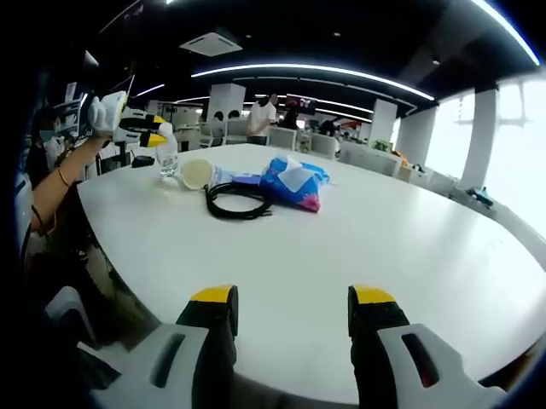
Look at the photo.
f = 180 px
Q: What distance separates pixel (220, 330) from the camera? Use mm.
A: About 63 millimetres from the camera.
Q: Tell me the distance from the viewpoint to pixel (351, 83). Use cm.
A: Depth: 350.2 centimetres.
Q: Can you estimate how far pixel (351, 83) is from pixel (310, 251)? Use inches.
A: Around 188.3 inches.
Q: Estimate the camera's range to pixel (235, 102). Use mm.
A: Depth: 3790 millimetres.
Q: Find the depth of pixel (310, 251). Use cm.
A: It's roughly 26.1 centimetres from the lens.
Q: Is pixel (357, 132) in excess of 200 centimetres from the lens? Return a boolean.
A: true
